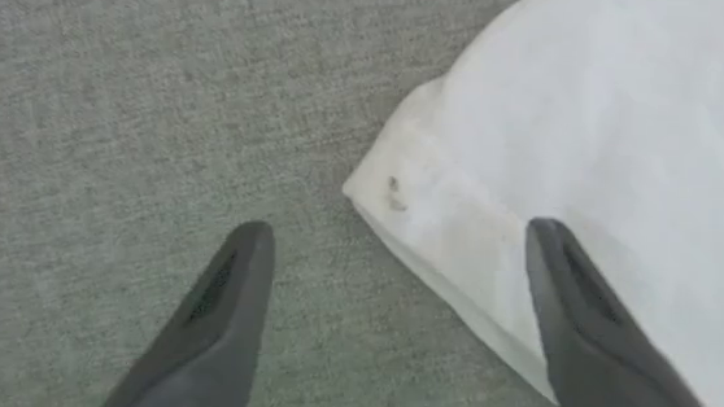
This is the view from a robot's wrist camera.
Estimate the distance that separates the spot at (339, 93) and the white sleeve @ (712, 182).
roughly 7.1 centimetres
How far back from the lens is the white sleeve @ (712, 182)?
About 11.4 centimetres from the camera.
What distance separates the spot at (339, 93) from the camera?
12.1 centimetres.
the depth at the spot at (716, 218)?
Looks like 11.4 centimetres.
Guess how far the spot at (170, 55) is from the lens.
Around 12.4 centimetres.
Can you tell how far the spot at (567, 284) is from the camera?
8.9 centimetres, roughly.
